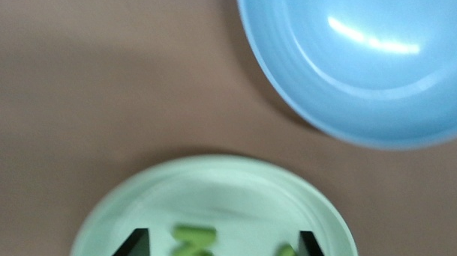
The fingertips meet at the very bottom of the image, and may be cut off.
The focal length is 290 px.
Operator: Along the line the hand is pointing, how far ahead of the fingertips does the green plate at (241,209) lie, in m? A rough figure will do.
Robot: 0.04 m
